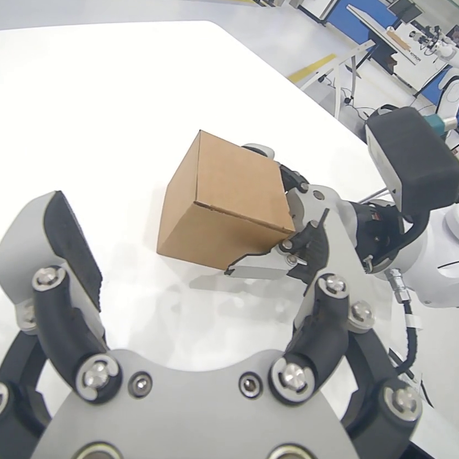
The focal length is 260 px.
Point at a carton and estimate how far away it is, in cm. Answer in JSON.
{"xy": [223, 201], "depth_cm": 18.4}
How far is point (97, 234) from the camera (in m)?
0.216
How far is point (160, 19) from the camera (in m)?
2.149
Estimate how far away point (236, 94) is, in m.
0.477
